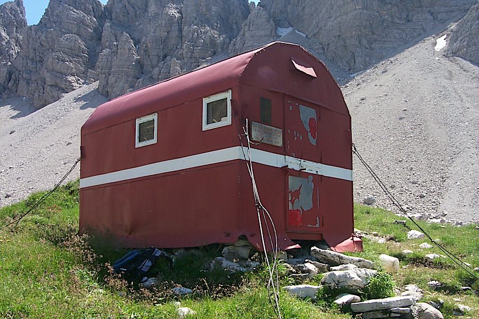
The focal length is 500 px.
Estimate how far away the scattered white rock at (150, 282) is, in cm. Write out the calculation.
Edges: (140, 285), (158, 280)
Actual size: about 33.7 cm
Apparent size = sqrt((158 - 140)^2 + (285 - 280)^2) = 19 px
Distance = focal length * actual size / apparent size = 500 * 33.7 / 19 = 886.8 cm
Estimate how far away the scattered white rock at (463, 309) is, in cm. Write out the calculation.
Edges: (454, 307), (470, 310)
Actual size: about 28.1 cm
Apparent size = sqrt((470 - 454)^2 + (310 - 307)^2) = 16 px
Distance = focal length * actual size / apparent size = 500 * 28.1 / 16 = 878.1 cm
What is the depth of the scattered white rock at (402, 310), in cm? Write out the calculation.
Edges: (390, 310), (411, 310)
Actual size: about 32.8 cm
Apparent size = 411 - 390 = 21 px
Distance = focal length * actual size / apparent size = 500 * 32.8 / 21 = 781.0 cm
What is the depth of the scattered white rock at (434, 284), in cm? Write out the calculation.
Edges: (427, 284), (441, 284)
Actual size: about 28.4 cm
Apparent size = 441 - 427 = 14 px
Distance = focal length * actual size / apparent size = 500 * 28.4 / 14 = 1014.3 cm
